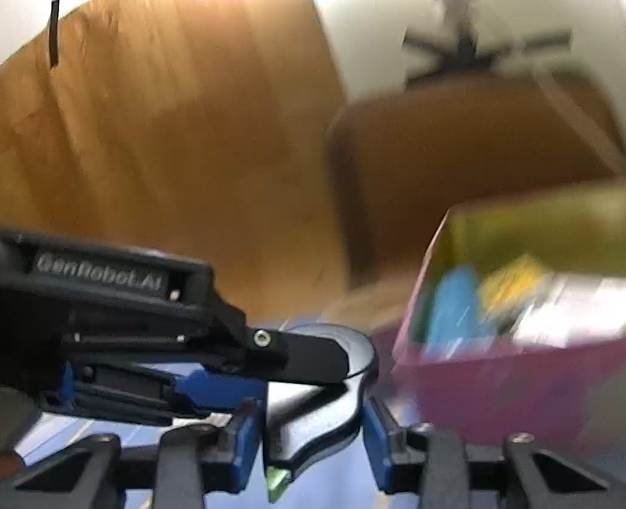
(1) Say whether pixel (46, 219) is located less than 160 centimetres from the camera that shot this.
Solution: Yes
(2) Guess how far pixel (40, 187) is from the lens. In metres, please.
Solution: 0.654 metres
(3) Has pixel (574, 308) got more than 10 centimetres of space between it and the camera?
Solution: Yes
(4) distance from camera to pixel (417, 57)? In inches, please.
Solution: 20.3 inches
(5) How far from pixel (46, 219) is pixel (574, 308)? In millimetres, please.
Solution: 757 millimetres
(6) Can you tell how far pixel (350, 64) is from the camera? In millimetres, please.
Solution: 534 millimetres
